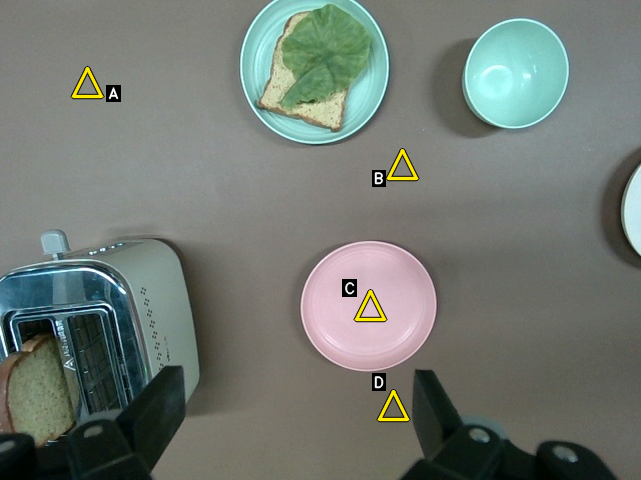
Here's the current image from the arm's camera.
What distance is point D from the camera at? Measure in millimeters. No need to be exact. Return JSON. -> {"value_mm": 616}
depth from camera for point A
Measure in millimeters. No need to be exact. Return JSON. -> {"value_mm": 539}
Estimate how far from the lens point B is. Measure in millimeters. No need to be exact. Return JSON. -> {"value_mm": 562}
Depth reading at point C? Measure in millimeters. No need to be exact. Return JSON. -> {"value_mm": 589}
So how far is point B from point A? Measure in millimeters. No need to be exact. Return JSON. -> {"value_mm": 459}
